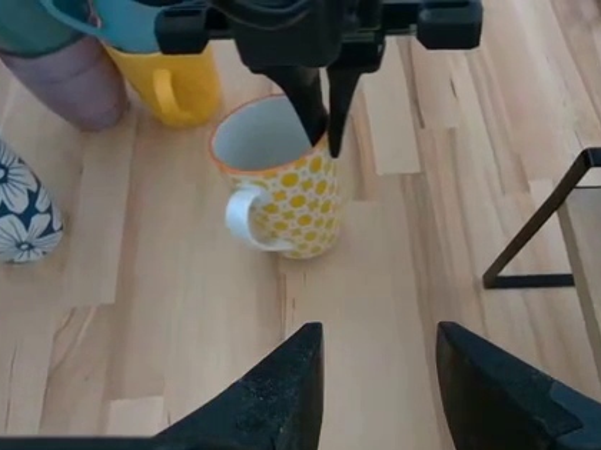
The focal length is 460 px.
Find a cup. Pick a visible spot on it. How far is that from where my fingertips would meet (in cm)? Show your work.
Where the fingertips would meet: pixel (383, 338), depth: about 10.9 cm
Cup: pixel (282, 215), depth: about 32.4 cm
Forward = object depth - fingertip depth = 32.4 - 10.9 = 21.5 cm
Right of the fingertips: about -4.9 cm
Down from the fingertips: about -5.0 cm
Total distance = sqrt(forward^2 + right^2 + down^2) = sqrt(21.5^2 + (-4.9)^2 + (-5.0)^2) = 22.6 cm
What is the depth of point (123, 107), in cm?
45.8
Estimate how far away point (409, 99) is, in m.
0.471
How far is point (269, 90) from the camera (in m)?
0.478
